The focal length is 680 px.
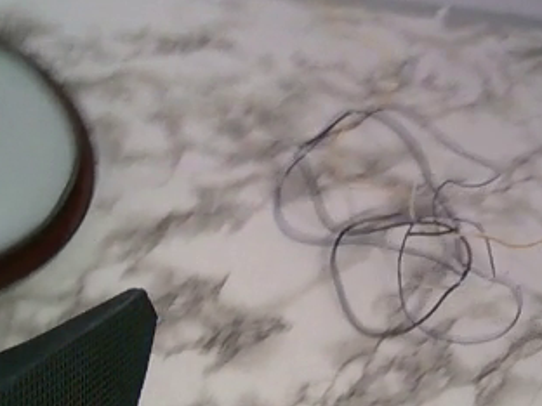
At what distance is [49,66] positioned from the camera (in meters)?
0.509

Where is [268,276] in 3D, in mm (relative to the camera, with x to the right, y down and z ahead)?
(-1, 53, 496)

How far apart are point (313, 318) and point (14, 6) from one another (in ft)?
1.030

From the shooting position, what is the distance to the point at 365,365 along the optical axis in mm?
492

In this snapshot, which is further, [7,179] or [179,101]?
[179,101]

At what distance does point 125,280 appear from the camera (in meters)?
0.451

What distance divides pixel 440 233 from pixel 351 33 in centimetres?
22.4

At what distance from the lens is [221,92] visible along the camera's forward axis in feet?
1.853

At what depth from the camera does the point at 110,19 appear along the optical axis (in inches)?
21.78

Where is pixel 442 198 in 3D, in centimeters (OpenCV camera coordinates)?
(15.8, -0.4, 61.4)

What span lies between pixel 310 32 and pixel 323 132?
0.117 m

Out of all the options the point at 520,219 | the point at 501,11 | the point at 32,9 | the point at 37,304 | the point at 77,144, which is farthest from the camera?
the point at 501,11

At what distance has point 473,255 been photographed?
1.949 ft

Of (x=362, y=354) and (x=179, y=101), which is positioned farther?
(x=179, y=101)

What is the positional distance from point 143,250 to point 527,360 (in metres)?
0.333

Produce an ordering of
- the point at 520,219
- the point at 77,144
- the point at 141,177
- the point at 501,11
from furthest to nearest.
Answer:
the point at 501,11
the point at 520,219
the point at 141,177
the point at 77,144

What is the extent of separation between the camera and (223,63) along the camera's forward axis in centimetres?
58.1

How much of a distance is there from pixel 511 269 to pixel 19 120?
424mm

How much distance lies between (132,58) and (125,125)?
66mm

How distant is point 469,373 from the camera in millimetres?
527

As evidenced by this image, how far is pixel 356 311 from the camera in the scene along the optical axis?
0.513 m

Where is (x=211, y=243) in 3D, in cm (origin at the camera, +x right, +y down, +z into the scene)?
(-4.1, 2.9, 49.0)

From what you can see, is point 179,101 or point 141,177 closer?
point 141,177
